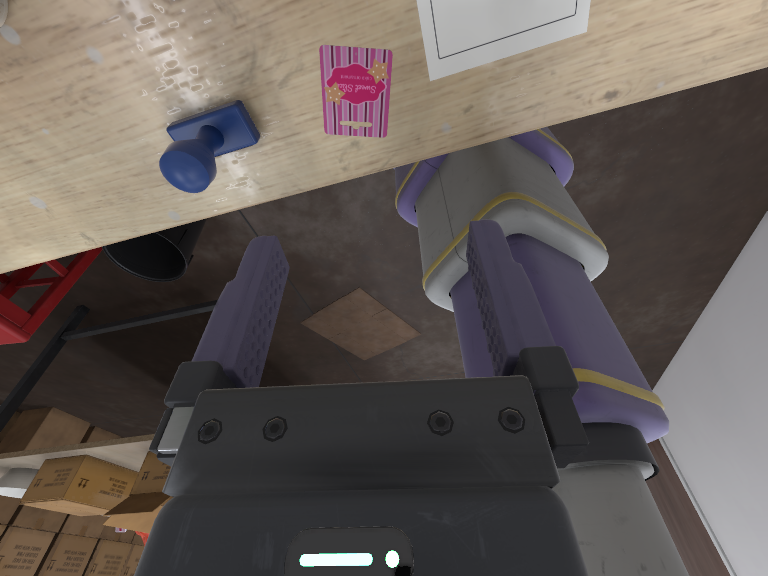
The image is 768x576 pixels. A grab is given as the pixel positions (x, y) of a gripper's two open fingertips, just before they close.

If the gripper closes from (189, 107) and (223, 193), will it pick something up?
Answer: Yes

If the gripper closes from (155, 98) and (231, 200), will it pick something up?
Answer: Yes

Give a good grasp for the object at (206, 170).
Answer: [[170, 117], [220, 187]]

